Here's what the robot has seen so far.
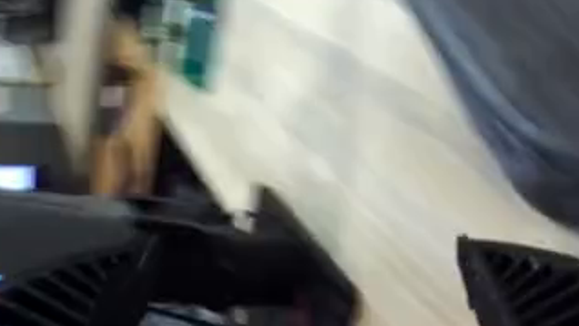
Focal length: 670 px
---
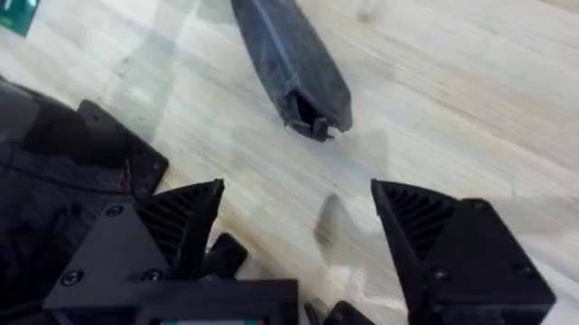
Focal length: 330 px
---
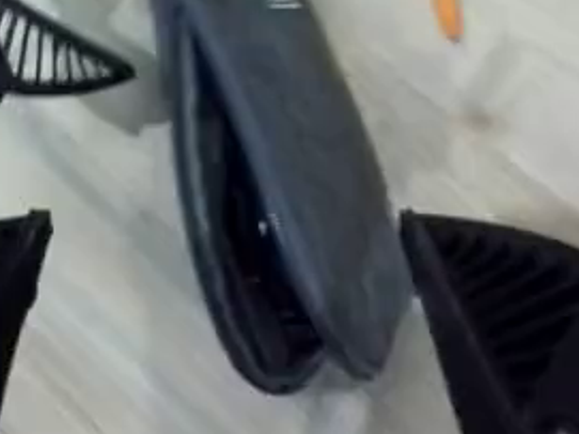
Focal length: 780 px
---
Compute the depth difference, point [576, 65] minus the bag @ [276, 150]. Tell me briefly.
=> Depth difference is 5.6 cm.
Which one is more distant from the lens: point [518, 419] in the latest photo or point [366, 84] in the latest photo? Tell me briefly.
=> Point [366, 84] in the latest photo is more distant.
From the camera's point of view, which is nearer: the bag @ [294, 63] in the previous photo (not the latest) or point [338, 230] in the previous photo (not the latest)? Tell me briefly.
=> The bag @ [294, 63] in the previous photo (not the latest) is nearer.
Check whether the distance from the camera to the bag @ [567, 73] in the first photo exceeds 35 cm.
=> No
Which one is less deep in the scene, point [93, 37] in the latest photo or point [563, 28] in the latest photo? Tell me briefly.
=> The nearer one is point [563, 28] in the latest photo.
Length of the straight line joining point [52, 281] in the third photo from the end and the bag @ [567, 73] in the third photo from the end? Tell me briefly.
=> Somewhere around 17.8 cm.
